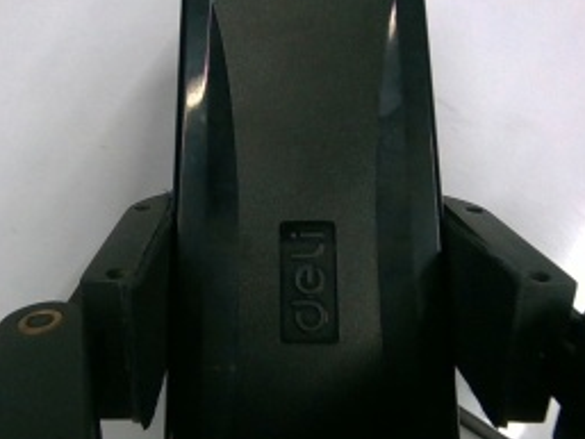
Compute the depth of the block at pixel (x=306, y=210) in camera coordinates. Answer: 0.081 m
Measure how far the block at pixel (x=306, y=210) and the spot at pixel (x=139, y=246) are from each other. Answer: 0.027 m
What's the z-distance of the spot at pixel (x=303, y=151) from the camera? Answer: 0.084 m
Distance, the spot at pixel (x=413, y=399) to the spot at pixel (x=112, y=19)? Answer: 0.125 m
